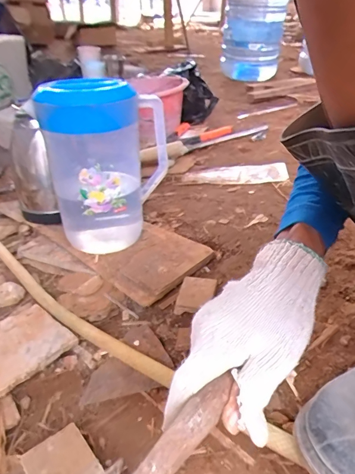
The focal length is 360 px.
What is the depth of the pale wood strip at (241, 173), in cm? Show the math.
Edge pixels: (180, 180), (287, 171)
True span: about 25.5 cm
Apparent span = sqrt((287 - 180)^2 + (180 - 171)^2) = 107 px
Depth = focal length * true span / apparent span = 360 * 25.5 / 107 = 85.8 cm
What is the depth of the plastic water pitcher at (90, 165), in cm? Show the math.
Edge pixels: (98, 78), (98, 254)
True span: about 29.9 cm
Apparent span = 254 - 78 = 176 px
Depth = focal length * true span / apparent span = 360 * 29.9 / 176 = 61.2 cm
